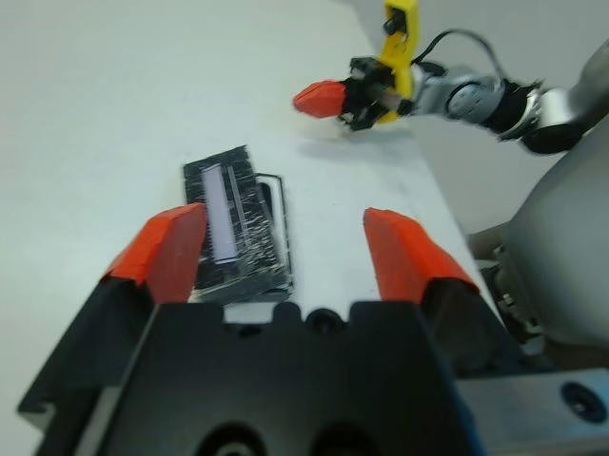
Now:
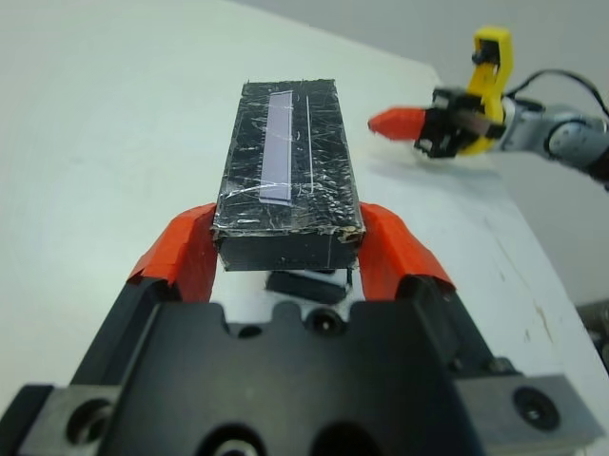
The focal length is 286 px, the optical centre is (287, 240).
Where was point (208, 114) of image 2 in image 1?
[123, 108]
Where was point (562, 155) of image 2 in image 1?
[461, 115]
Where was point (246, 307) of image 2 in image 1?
hidden
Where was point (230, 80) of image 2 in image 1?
[137, 56]
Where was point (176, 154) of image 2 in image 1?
[100, 168]
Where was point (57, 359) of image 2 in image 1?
hidden
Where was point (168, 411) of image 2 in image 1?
on the gripper
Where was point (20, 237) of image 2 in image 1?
out of view
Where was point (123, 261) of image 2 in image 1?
[80, 303]
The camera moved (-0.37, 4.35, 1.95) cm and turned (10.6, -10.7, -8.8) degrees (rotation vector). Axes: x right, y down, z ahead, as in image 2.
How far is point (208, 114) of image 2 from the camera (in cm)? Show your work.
Match in image 1: (123, 108)
Lens distortion: small
With the camera's turn undone = (123, 108) rotated by (-10.6, 10.7, 8.8) degrees = (211, 159)
Shift in y = 159 - 114 = 45 px
Pixels from centre = 159 - 240 = -81 px
Depth = (focal length * move down - pixels from centre * move ahead) / shift = (286 * 4.35 - (-81) * 1.95) / 45 = (1244.1 - (-157.95)) / 45 = 1402.05 / 45 = 31.2 cm
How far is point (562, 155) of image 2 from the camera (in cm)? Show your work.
Match in image 1: (461, 115)
Lens distortion: too large to triangulate
Depth by eye ~ 28.9 cm
